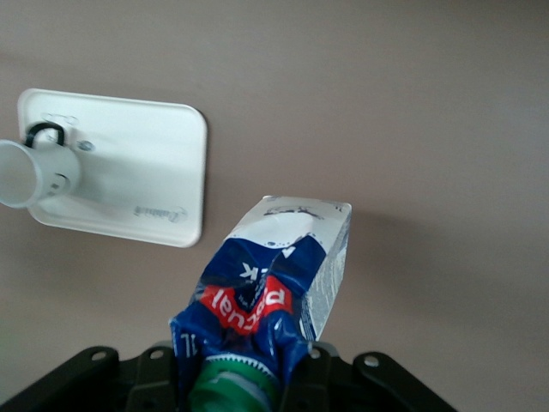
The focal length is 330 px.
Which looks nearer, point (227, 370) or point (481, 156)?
point (227, 370)

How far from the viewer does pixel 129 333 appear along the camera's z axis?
0.599 metres

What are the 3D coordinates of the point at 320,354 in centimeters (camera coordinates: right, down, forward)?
(1.5, 5.2, 11.6)

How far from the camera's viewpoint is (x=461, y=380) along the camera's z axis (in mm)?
518

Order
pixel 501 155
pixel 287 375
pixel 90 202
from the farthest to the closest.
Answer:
pixel 90 202, pixel 501 155, pixel 287 375

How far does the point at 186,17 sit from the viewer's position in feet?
1.516

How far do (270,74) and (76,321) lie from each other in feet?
1.832

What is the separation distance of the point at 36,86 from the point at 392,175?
1.848 feet

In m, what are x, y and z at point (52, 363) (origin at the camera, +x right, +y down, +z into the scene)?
(-0.438, 0.305, 0.643)

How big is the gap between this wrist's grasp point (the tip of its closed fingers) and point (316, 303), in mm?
37

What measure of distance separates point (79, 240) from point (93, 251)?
0.100ft

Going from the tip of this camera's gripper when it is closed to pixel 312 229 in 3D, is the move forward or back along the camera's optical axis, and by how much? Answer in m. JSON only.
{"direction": "forward", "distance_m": 0.050}

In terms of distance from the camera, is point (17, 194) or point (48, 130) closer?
point (17, 194)

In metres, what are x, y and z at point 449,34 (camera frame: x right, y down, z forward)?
(0.219, -0.219, 0.416)

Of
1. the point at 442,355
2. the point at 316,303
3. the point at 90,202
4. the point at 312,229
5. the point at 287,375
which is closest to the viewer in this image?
the point at 287,375

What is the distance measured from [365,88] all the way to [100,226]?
471 millimetres

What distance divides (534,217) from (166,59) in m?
0.561

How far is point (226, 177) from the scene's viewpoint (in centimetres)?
50.5

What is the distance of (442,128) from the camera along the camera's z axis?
1.449 feet

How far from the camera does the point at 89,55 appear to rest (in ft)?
1.623

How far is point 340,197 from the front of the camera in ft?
1.584

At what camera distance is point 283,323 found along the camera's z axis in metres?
0.131

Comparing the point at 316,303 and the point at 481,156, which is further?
the point at 481,156

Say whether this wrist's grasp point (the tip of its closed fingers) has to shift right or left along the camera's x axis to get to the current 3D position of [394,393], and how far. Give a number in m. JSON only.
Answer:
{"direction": "right", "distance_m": 0.045}

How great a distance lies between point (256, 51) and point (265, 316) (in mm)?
414

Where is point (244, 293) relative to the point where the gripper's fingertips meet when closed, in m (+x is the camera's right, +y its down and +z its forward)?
(-0.004, -0.020, -0.011)

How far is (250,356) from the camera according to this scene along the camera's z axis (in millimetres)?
121
